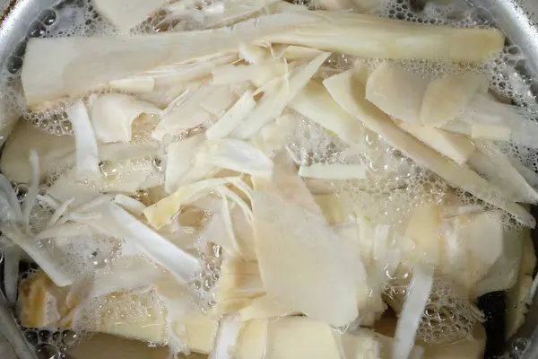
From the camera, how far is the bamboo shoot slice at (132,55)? 25.4 cm
